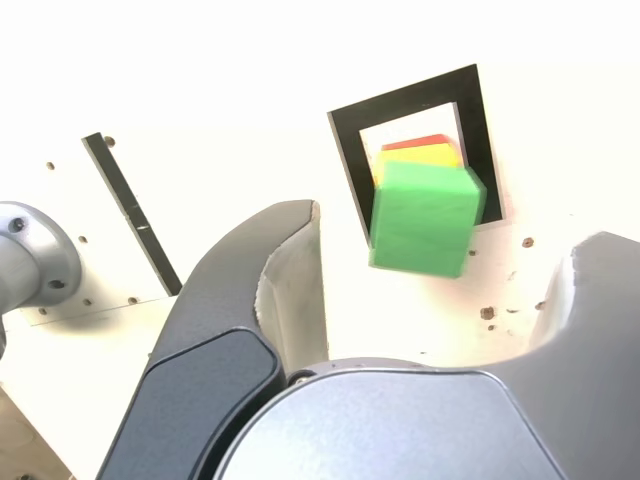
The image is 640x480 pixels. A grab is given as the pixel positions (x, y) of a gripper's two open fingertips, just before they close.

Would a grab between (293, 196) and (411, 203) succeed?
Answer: No

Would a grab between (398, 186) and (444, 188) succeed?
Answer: No

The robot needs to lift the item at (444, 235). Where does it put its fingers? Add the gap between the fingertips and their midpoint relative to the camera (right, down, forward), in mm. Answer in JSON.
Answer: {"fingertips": [[355, 199], [484, 210]], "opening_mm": 65, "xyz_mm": [52, -18, 200]}

